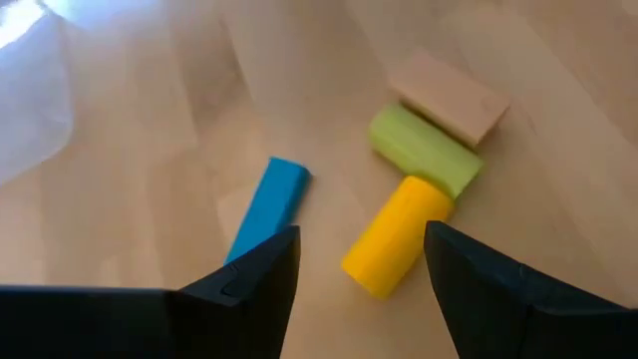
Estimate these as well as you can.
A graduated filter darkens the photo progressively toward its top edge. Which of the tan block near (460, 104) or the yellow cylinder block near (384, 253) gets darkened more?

the tan block

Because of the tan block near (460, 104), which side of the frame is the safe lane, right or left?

left

